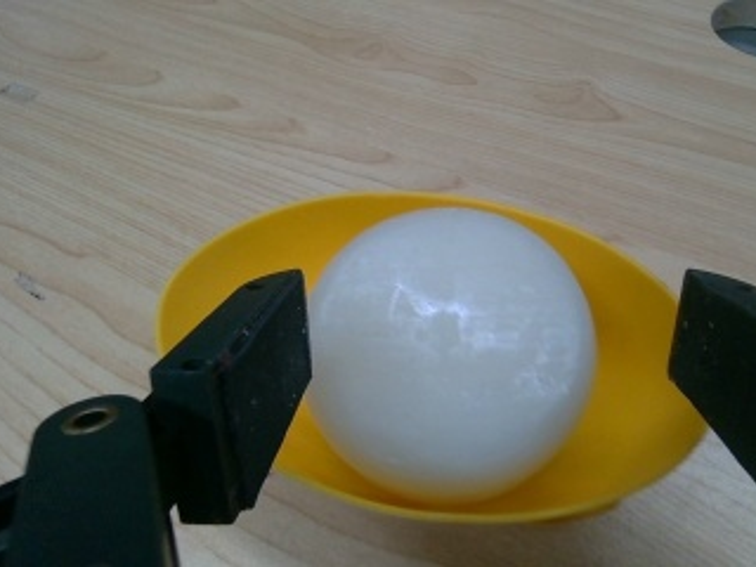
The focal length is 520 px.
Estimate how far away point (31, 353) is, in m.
0.181
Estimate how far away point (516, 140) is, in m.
0.219
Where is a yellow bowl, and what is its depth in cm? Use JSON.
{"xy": [641, 428], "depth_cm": 10.6}
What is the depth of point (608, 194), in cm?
20.1
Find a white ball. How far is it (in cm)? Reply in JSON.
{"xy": [454, 331], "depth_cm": 10.2}
